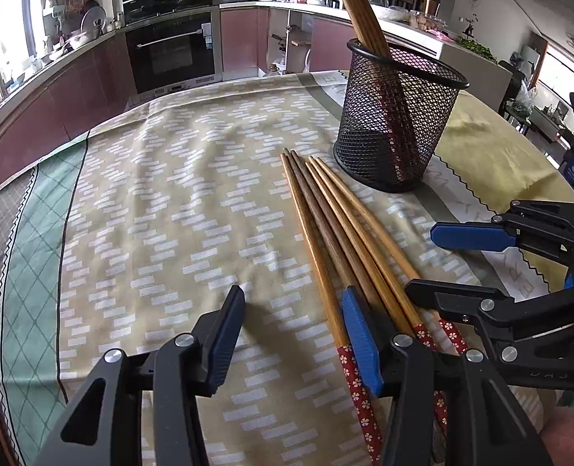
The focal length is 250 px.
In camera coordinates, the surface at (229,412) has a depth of 3.7 inches.
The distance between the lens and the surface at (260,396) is 3.9 inches.
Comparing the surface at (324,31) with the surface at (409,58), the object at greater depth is the surface at (324,31).
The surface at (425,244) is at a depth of 6.1 inches.
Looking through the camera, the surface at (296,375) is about 4.2 inches away.
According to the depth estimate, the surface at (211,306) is 4.9 inches from the camera.
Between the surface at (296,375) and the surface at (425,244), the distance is 4.6 inches.
